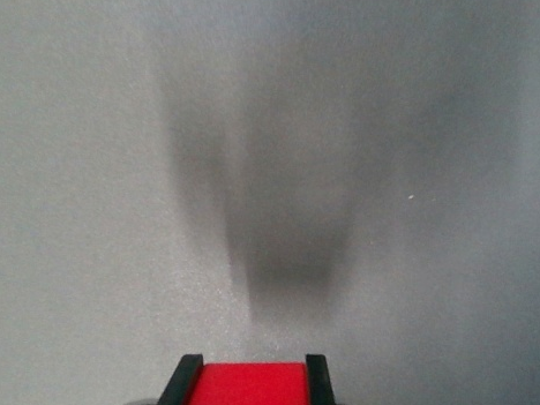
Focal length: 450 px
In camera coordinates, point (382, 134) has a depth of 18.2 cm.
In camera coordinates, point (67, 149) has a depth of 18.7 cm.
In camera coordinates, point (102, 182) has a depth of 18.9 cm.
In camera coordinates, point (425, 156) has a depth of 18.3 cm.
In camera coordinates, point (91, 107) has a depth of 18.4 cm.
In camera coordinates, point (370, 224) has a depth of 18.9 cm.
